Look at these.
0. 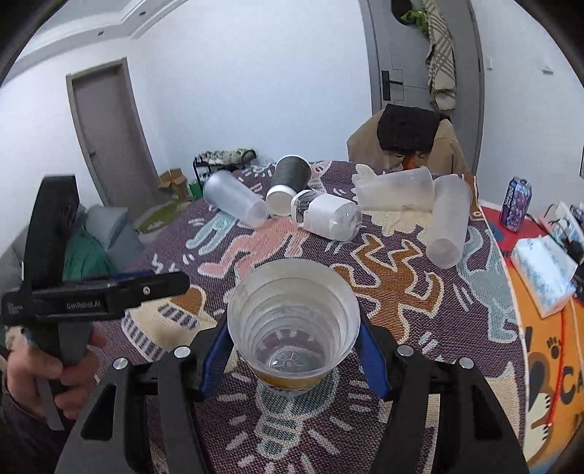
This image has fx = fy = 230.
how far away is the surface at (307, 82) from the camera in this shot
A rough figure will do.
Around 1361 mm.

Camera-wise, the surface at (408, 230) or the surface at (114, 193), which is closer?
That would be the surface at (408, 230).

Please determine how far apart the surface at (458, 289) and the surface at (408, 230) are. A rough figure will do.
roughly 147 mm

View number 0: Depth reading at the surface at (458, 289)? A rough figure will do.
It's about 249 mm away.

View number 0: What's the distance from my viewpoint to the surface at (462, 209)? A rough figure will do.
The surface at (462, 209) sits about 294 mm away.

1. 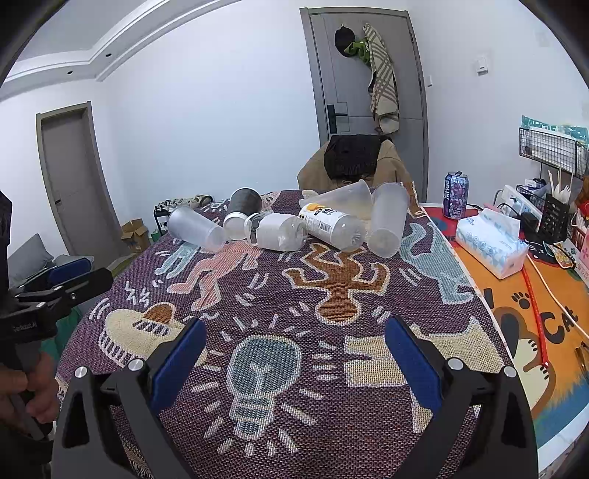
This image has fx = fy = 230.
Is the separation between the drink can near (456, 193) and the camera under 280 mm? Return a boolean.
false

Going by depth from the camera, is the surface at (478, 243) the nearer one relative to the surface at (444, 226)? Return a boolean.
true

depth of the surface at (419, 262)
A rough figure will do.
About 335 mm from the camera.

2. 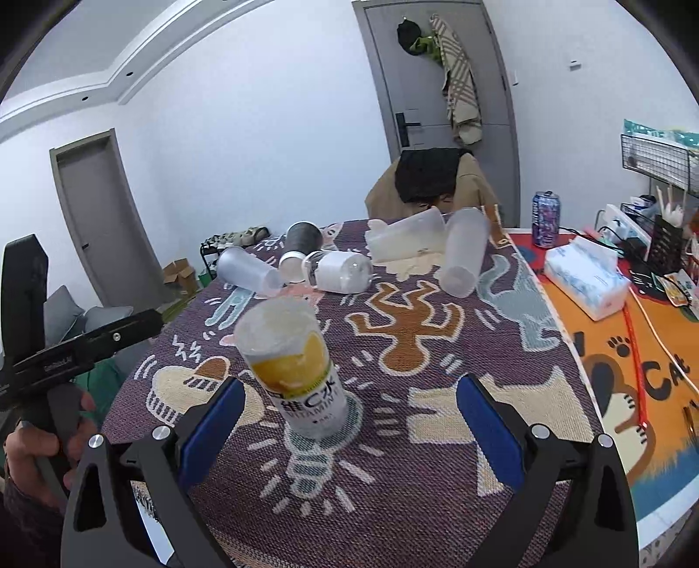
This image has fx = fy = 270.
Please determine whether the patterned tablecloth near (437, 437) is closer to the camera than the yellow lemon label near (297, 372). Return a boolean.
false

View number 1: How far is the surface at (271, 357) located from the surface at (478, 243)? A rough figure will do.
~383 mm

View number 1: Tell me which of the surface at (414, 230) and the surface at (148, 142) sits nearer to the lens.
It looks like the surface at (414, 230) is nearer.

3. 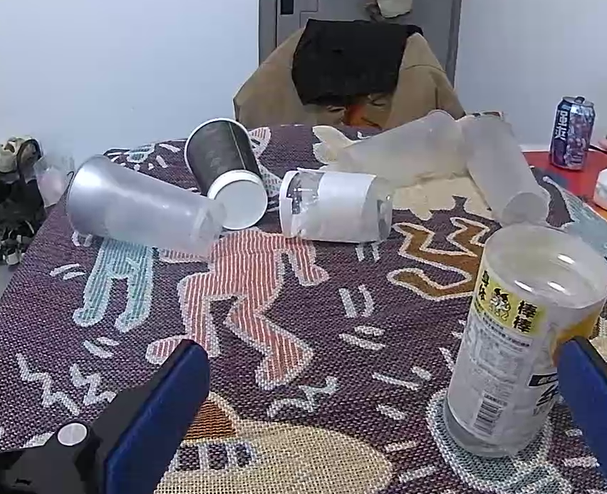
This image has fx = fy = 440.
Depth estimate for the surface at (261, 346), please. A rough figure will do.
The depth is 318 mm.

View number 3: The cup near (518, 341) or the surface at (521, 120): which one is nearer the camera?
The cup near (518, 341) is in front.

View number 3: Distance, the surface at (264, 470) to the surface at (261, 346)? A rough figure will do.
approx 104 mm

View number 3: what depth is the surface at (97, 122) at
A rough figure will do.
Around 1704 mm.

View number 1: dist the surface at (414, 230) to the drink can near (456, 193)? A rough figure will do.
Somewhere around 160 mm.

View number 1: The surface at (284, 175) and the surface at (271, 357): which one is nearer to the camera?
The surface at (271, 357) is closer.

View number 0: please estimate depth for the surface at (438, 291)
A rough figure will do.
The depth is 254 mm.

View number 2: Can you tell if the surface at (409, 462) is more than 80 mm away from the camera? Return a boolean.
true

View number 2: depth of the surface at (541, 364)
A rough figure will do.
Its depth is about 238 mm.

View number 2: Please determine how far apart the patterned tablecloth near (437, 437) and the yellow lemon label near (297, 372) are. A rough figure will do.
The distance is about 142 mm.

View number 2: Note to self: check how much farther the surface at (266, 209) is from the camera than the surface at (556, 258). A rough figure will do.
Roughly 1634 mm farther from the camera.

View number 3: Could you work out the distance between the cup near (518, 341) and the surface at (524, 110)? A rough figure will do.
I get 1527 mm.

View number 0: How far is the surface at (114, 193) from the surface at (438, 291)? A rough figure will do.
I get 2869 mm.

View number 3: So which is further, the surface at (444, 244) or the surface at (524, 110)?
The surface at (524, 110).

